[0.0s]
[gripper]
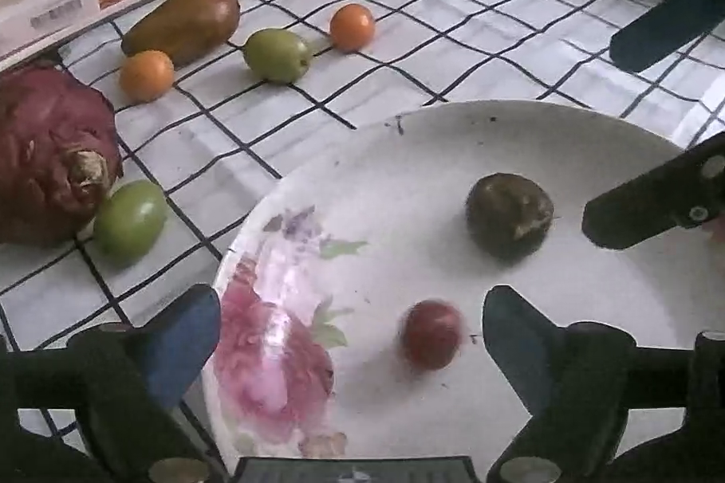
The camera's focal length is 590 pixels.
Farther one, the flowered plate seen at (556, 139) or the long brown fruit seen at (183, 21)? The long brown fruit.
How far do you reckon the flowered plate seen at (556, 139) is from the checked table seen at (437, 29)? 14 cm.
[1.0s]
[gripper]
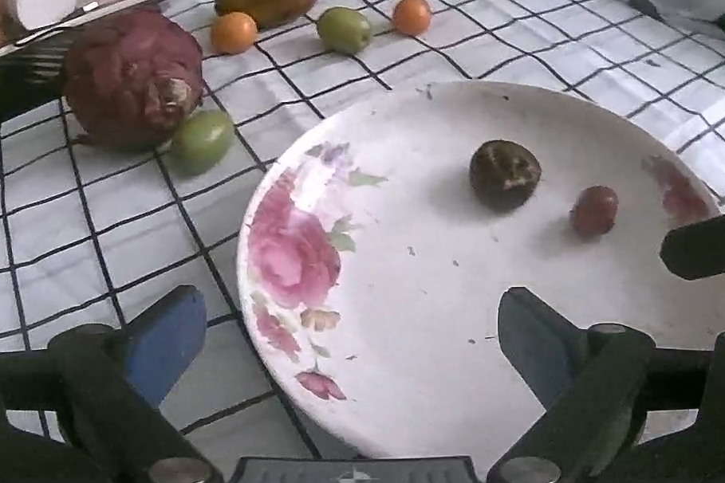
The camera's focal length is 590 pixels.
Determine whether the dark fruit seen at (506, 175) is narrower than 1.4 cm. No.
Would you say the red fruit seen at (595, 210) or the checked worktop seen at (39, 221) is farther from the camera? The checked worktop.
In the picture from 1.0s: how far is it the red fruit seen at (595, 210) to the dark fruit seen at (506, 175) 4 cm.
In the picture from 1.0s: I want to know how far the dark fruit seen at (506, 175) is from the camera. 26 cm.
